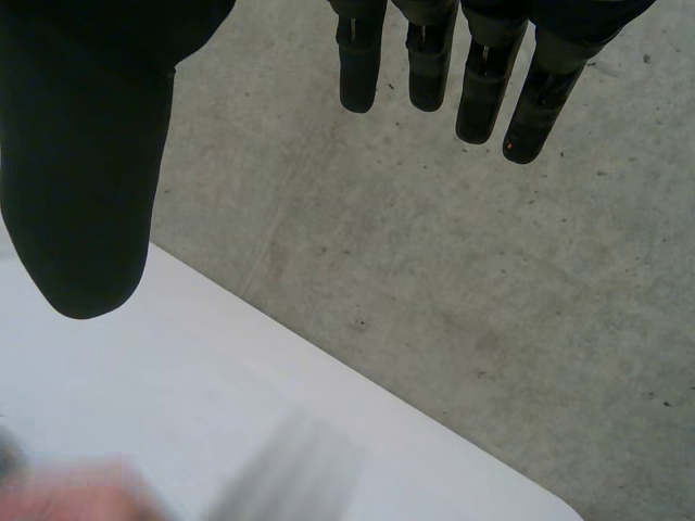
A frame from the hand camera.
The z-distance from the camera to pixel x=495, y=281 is 641 mm.
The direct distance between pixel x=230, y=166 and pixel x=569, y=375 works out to 631 mm.
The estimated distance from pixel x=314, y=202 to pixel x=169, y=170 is 279 mm.
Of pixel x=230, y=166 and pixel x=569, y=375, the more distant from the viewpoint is pixel x=230, y=166.
